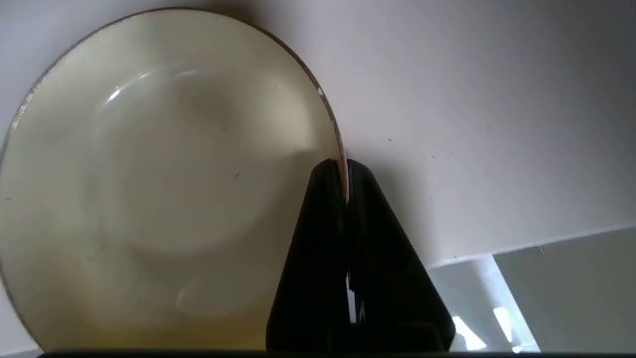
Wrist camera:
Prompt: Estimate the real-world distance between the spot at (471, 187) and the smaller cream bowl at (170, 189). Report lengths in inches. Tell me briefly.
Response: That's roughly 5.3 inches.

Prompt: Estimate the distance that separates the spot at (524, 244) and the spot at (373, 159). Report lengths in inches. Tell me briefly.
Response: Around 2.8 inches, point to point.

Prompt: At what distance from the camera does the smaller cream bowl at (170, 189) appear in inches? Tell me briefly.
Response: I'd estimate 5.8 inches.

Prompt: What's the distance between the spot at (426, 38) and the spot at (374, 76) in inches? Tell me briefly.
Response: About 1.2 inches, straight-line.

